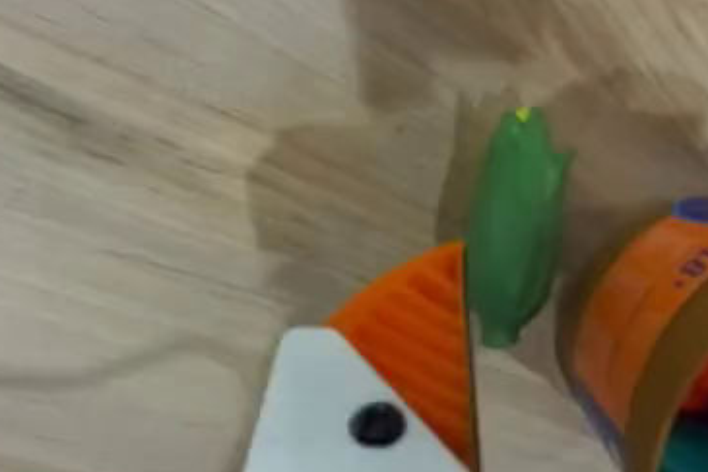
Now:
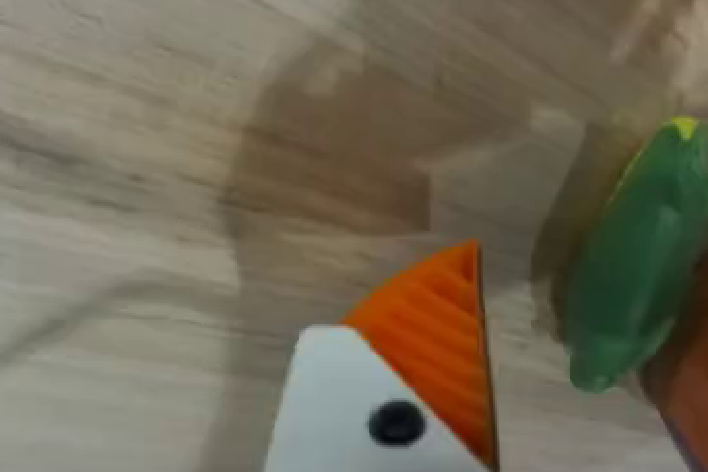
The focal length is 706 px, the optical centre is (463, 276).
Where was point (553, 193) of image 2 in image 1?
[448, 175]
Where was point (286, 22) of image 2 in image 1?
[232, 27]
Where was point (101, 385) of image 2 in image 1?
[87, 316]
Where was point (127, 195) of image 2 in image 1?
[116, 150]
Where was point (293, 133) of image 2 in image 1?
[239, 110]
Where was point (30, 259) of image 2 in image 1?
[43, 197]
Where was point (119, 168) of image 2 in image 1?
[112, 128]
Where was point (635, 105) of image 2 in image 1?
[504, 106]
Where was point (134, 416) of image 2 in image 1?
[111, 349]
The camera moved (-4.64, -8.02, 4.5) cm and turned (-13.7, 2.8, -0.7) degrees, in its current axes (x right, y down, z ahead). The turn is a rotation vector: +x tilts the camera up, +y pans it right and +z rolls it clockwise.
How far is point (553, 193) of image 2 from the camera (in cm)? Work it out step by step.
Same point in image 1: (448, 175)
Lens distortion: small
Corrected for the turn = (448, 175) rotated by (13.7, -2.8, 0.7) degrees = (414, -8)
Disparity in y = -8 - 193 = -201 px
Pixels from centre = -8 - 276 = -284 px
Depth = (focal length × move down - pixels from centre × move ahead) / disparity = (706 × (-8.02) - (-284) × 4.5) / (-201) = (-5662.12 - (-1278)) / (-201) = -4384.12 / (-201) = 21.8 cm
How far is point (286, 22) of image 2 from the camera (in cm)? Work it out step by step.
Same point in image 1: (232, 27)
Lens distortion: small
Corrected for the turn = (232, 27) rotated by (13.7, -2.8, 0.7) degrees = (165, -196)
Disparity in y = -196 - 22 = -218 px
Pixels from centre = -196 - 276 = -472 px
Depth = (focal length × move down - pixels from centre × move ahead) / disparity = (706 × (-8.02) - (-472) × 4.5) / (-218) = (-5662.12 - (-2124)) / (-218) = -3538.12 / (-218) = 16.2 cm
